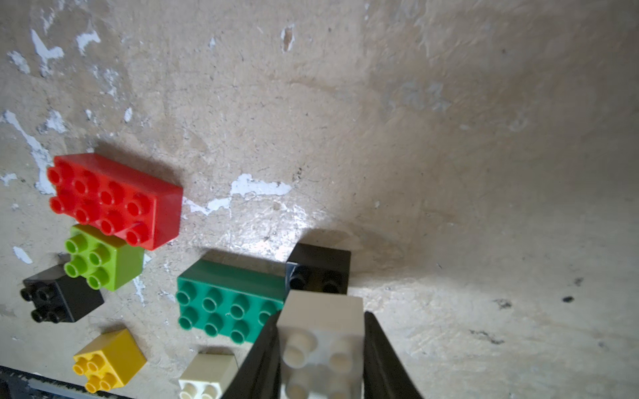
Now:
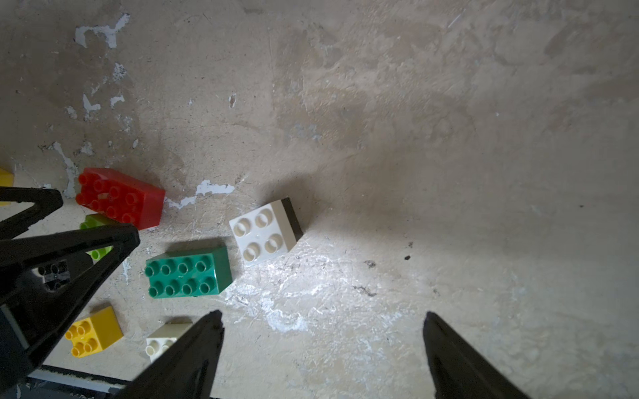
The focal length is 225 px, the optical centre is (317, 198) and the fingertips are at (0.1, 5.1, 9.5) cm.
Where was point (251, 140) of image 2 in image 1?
[321, 111]
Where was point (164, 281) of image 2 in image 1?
[198, 310]
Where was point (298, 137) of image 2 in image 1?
[406, 105]
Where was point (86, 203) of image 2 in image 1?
[66, 210]
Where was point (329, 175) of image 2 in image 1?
[455, 171]
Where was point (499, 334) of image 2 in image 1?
out of view
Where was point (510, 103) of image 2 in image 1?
out of view
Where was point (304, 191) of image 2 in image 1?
[409, 195]
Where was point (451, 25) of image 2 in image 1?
out of view
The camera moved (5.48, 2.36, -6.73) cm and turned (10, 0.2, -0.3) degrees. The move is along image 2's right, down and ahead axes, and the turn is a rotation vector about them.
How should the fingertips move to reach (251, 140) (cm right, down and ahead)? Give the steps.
In image 1: (321, 111)
Lens distortion: small
Without the rotation = (321, 111) rotated by (-10, -0.2, 0.3) degrees = (320, 154)
Disparity in x = 320 - 251 = 69 px
Pixels from centre = 320 - 317 = 3 px
Depth = (focal length * move right - pixels from centre * move ahead) / disparity = (225 * 5.48 - 3 * (-6.73)) / 69 = (1233 - (-20.19)) / 69 = 1253.19 / 69 = 18.2 cm
Right of the camera ~ -5.3 cm
Down from the camera ~ -4.3 cm
Offset = (right, down, depth) - fingertips = (-5.3, -4.3, 18.2) - (0.1, 5.1, 9.5) = (-5.4, -9.4, 8.7) cm
If I closed now, would that point be between the fingertips? no
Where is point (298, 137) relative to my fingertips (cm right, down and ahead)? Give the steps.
In image 1: (406, 105)
Lens distortion: small
Without the rotation = (406, 105) rotated by (-10, -0.2, 0.3) degrees = (401, 149)
Disparity in x = 401 - 298 = 103 px
Pixels from centre = 401 - 317 = 84 px
Depth = (focal length * move right - pixels from centre * move ahead) / disparity = (225 * 5.48 - 84 * (-6.73)) / 103 = (1233 - (-565.32)) / 103 = 1798.32 / 103 = 17.5 cm
Right of the camera ~ -1.5 cm
Down from the camera ~ -4.5 cm
Offset = (right, down, depth) - fingertips = (-1.5, -4.5, 17.5) - (0.1, 5.1, 9.5) = (-1.6, -9.6, 8.0) cm
If I closed now, would that point be between the fingertips? no
